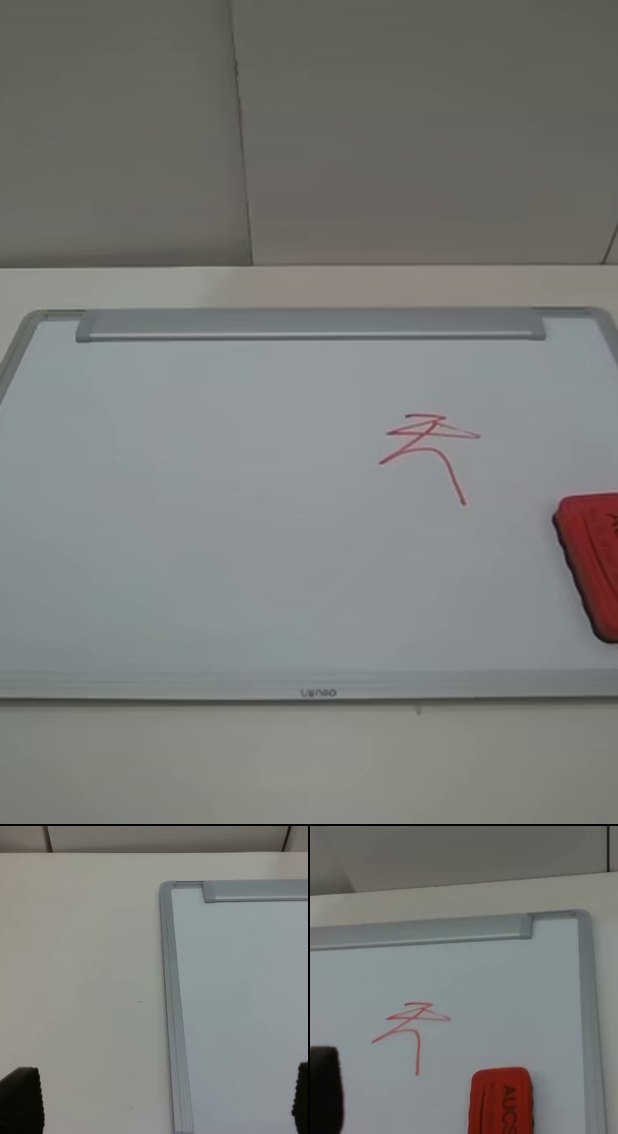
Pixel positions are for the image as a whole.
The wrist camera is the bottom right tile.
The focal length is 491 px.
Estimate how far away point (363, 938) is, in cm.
67.6
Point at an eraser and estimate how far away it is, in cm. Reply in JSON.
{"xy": [502, 1105], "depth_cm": 44.9}
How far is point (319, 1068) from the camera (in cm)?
10.6
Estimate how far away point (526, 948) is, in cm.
61.2
